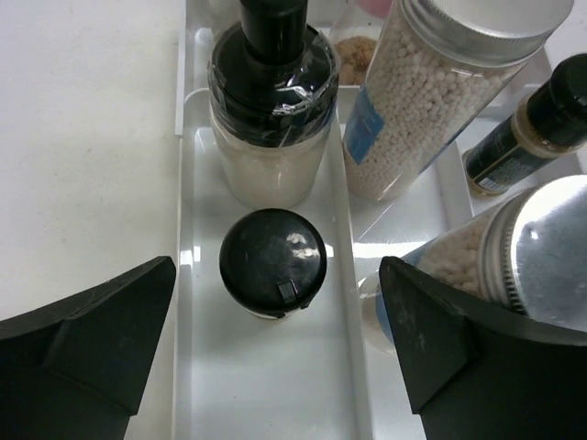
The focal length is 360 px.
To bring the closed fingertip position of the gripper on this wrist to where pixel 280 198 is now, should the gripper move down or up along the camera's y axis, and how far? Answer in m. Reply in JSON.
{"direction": "up", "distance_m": 0.033}

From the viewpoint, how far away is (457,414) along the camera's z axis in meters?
0.084

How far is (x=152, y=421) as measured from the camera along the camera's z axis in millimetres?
209

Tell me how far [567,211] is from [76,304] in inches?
5.35

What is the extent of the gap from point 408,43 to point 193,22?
0.693 ft

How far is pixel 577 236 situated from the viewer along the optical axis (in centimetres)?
9.7

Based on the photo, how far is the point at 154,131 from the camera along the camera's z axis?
0.268 meters

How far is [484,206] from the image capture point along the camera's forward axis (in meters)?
0.259

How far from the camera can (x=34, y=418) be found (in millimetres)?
71

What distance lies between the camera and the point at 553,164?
0.256m

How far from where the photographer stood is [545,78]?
257 millimetres

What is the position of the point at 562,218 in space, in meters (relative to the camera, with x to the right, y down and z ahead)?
(0.077, -0.002, 0.098)

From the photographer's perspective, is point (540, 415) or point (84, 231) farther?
point (84, 231)

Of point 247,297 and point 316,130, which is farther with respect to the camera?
point 316,130

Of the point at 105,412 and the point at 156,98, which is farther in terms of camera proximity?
the point at 156,98

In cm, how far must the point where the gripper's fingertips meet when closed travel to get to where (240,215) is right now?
10.6

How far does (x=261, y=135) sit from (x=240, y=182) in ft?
0.214

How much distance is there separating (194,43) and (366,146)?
0.180 metres

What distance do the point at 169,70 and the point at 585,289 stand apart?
295 millimetres

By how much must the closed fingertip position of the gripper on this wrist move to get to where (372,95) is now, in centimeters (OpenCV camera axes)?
(4.6, -7.9, 2.1)

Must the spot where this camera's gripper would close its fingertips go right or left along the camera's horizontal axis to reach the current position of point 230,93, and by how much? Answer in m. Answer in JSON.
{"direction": "left", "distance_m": 0.018}

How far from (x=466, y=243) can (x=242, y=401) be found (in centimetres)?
16.5

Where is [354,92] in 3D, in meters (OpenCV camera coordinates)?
(0.047, -0.092, 0.245)

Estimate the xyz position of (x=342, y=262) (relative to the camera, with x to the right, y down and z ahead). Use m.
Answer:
(0.037, 0.025, 0.239)

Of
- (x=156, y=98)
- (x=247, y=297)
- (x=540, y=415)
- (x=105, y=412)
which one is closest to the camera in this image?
(x=540, y=415)

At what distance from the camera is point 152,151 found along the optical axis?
263mm

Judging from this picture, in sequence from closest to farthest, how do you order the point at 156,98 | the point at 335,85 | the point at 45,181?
the point at 335,85 < the point at 45,181 < the point at 156,98
